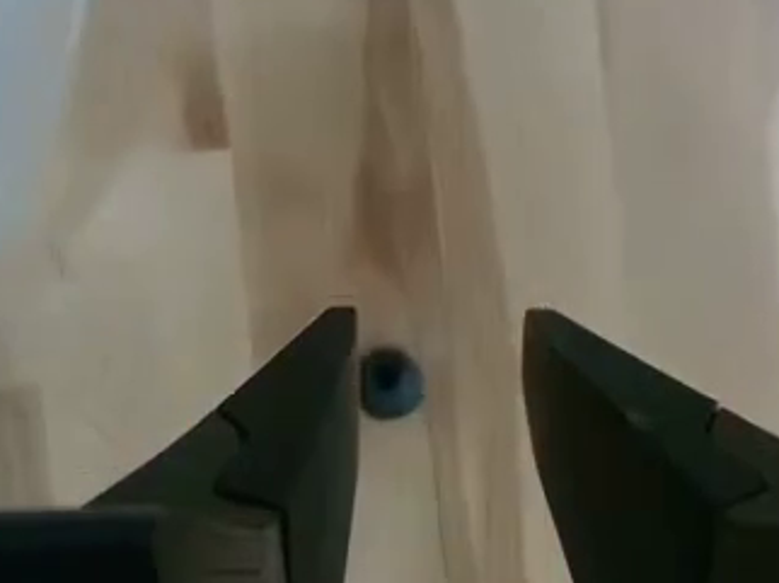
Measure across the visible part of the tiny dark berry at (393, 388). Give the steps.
True size ≈ 1.6 cm
Opposite edges: (393, 347), (393, 419)
Size in pixels = 419 − 347 = 72 px
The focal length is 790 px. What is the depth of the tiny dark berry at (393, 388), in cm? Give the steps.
Distance = focal length × true size / size in pixels = 790 × 1.6 / 72 = 17.6 cm
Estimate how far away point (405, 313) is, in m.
0.18
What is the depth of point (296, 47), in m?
0.17
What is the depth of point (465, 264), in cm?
18.1
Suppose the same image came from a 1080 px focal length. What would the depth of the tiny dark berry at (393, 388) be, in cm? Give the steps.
Distance = focal length × true size / size in pixels = 1080 × 1.6 / 72 = 24.0 cm
